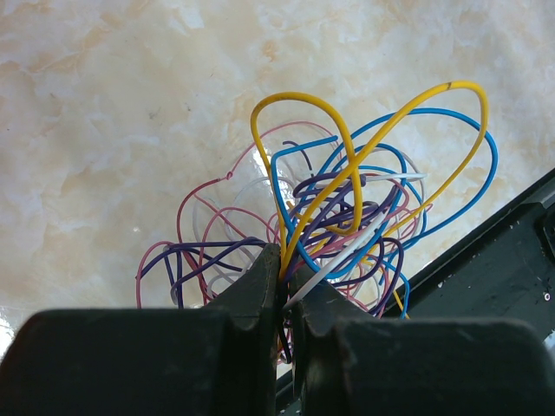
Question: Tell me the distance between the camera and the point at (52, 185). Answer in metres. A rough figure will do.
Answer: 0.19

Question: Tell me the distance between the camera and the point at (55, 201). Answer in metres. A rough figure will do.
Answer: 0.19

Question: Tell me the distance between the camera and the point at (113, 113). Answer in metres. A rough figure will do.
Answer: 0.20

